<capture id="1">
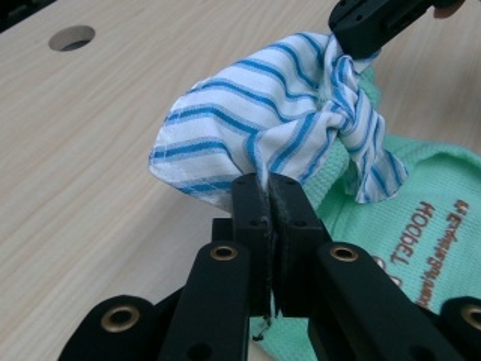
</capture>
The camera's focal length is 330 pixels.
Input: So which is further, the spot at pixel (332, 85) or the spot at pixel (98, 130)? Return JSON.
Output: {"value": "spot at pixel (98, 130)"}
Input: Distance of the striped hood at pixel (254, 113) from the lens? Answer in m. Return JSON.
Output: {"value_m": 0.118}
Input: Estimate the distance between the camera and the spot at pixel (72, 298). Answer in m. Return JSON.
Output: {"value_m": 0.186}
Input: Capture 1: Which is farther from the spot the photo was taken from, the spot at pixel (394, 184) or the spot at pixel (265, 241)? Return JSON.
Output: {"value": "spot at pixel (394, 184)"}
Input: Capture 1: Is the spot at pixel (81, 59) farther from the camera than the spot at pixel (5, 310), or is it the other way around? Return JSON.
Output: {"value": "spot at pixel (81, 59)"}
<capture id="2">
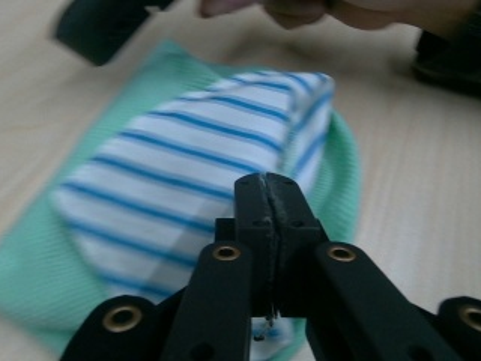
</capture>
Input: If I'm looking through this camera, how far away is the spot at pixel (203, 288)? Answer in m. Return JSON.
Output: {"value_m": 0.060}
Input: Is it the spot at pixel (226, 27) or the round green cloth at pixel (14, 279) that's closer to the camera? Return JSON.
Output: {"value": "round green cloth at pixel (14, 279)"}
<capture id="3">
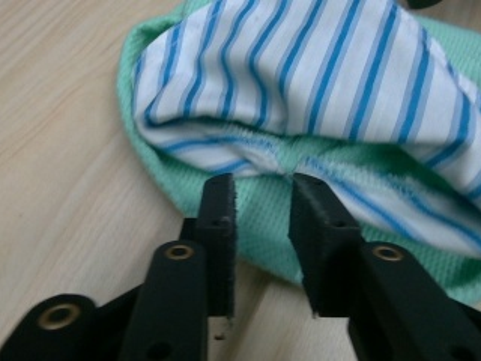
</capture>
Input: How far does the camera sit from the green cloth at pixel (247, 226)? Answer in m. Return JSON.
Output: {"value_m": 0.102}
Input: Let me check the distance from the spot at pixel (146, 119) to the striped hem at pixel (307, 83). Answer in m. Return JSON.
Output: {"value_m": 0.063}
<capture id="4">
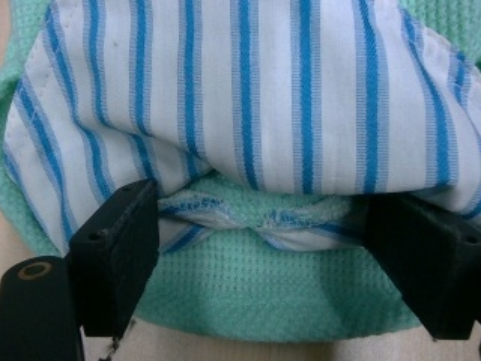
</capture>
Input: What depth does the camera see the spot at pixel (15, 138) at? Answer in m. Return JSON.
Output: {"value_m": 0.088}
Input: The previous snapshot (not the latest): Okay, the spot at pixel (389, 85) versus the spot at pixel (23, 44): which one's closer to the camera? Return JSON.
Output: {"value": "spot at pixel (389, 85)"}
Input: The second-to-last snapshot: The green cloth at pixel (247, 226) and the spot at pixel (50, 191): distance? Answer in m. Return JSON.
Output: {"value_m": 0.080}
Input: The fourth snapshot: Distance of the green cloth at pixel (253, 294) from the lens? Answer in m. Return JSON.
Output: {"value_m": 0.094}
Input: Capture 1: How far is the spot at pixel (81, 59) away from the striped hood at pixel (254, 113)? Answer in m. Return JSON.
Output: {"value_m": 0.277}
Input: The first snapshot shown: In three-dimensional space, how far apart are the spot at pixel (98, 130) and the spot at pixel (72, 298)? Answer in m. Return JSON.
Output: {"value_m": 0.134}
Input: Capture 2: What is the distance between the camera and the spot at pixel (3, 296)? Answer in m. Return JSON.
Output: {"value_m": 0.118}
